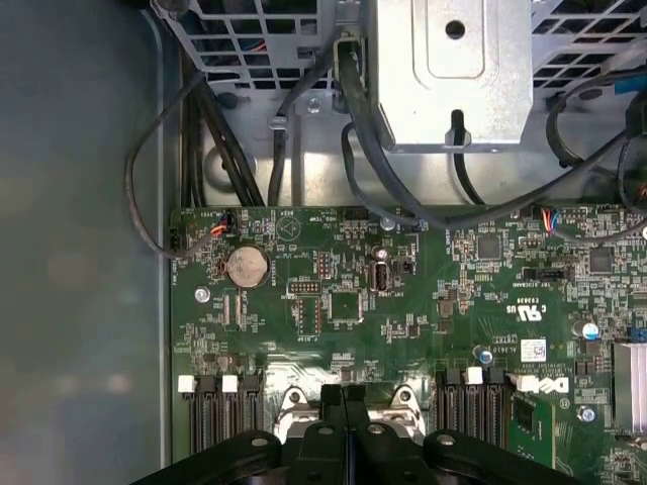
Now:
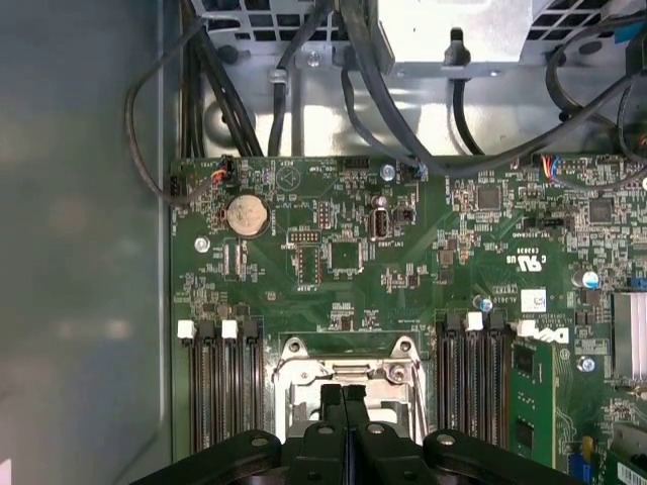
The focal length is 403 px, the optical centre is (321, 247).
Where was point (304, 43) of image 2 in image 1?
[304, 92]
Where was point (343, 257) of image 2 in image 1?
[343, 307]
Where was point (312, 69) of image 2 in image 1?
[312, 115]
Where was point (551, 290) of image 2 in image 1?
[551, 340]
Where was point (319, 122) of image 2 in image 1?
[320, 168]
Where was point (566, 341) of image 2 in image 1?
[566, 390]
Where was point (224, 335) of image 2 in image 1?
[225, 390]
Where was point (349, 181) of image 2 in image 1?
[349, 231]
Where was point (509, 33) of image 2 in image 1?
[510, 115]
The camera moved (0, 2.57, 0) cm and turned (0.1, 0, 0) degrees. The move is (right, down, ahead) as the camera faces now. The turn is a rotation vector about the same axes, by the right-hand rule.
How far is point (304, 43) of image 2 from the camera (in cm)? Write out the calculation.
Same point in image 1: (304, 92)
Lens distortion: small
Without the rotation = (304, 92) rotated by (-0.1, 0, 0) degrees = (304, 93)
Shift in y = 93 - 43 = 50 px
Pixels from centre = 93 - 247 = -154 px
Depth = (focal length * move down - pixels from centre * move ahead) / shift = (403 * 2.57 - (-154) * 0) / 50 = (1035.71 - 0) / 50 = 1035.71 / 50 = 20.7 cm
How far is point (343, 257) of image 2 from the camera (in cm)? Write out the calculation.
Same point in image 1: (343, 307)
Lens distortion: small
Without the rotation = (343, 307) rotated by (-0.1, 0, 0) degrees = (343, 308)
Shift in y = 308 - 257 = 51 px
Pixels from centre = 308 - 247 = 61 px
Depth = (focal length * move down - pixels from centre * move ahead) / shift = (403 * 2.57 - 61 * 0) / 51 = (1035.71 - 0) / 51 = 1035.71 / 51 = 20.3 cm
